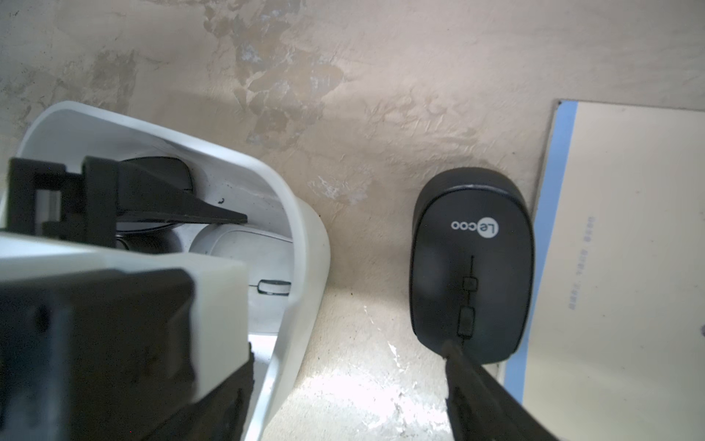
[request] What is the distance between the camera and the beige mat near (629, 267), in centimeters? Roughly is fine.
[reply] 12 cm
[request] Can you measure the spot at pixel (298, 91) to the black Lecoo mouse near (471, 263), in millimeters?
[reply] 169 mm
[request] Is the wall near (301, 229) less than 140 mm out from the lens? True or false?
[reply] true
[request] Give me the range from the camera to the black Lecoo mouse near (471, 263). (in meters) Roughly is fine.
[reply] 0.12 m
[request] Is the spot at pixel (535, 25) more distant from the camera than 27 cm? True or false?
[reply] false
